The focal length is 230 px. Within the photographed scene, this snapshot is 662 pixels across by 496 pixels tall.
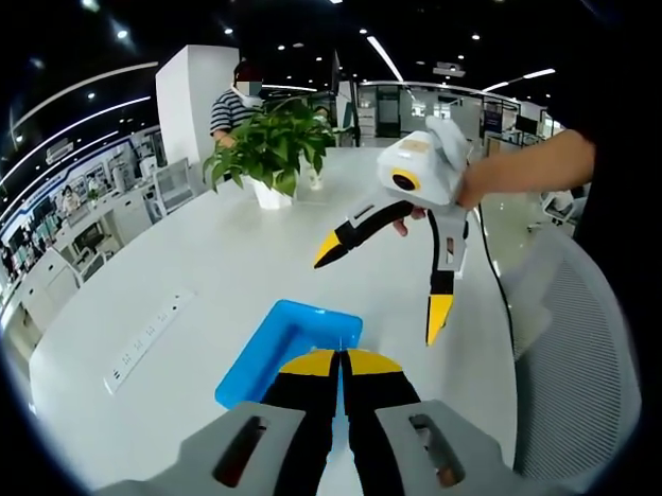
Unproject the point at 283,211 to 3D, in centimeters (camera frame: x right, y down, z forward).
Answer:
(-14.7, -11.4, 68.1)

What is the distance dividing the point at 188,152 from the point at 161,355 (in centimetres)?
314.1

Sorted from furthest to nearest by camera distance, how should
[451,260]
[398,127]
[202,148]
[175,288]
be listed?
[398,127] > [202,148] > [175,288] > [451,260]

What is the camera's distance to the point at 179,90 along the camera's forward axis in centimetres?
193.8

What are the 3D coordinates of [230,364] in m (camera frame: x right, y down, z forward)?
(-0.144, 0.165, 0.266)

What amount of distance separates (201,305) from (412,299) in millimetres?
382

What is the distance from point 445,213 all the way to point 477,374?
218mm

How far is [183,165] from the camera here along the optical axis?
194.1 centimetres

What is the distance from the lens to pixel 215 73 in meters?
2.17

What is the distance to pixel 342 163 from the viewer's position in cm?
118.2

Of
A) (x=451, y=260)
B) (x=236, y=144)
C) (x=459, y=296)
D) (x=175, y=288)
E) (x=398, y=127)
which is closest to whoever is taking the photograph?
(x=451, y=260)

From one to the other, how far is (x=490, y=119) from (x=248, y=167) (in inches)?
253.50

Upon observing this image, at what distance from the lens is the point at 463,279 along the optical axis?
0.37 meters

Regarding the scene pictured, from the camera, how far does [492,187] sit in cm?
20.0

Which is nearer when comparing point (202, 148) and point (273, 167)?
point (273, 167)

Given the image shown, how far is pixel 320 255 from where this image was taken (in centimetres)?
26.9

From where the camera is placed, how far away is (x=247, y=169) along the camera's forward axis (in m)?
0.55

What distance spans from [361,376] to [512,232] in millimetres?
2813

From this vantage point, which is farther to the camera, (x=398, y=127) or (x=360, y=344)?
(x=398, y=127)

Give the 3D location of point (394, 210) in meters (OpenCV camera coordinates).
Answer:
(0.069, -0.042, 0.238)

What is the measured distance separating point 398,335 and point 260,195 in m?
0.60

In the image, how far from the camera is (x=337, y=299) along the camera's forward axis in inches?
14.33
